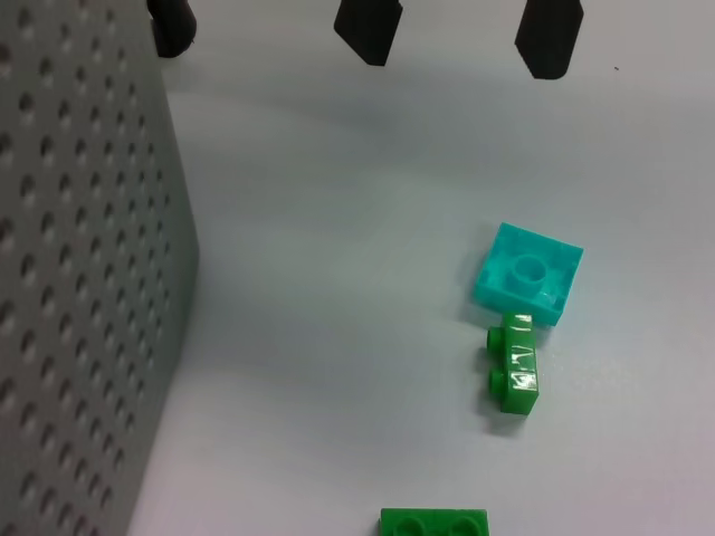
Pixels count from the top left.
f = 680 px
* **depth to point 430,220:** 276 mm
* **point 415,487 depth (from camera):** 213 mm
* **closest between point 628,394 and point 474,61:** Point 628,394
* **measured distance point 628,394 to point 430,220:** 98 mm
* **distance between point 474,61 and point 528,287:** 140 mm
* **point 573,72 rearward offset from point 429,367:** 93 mm
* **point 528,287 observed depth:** 245 mm
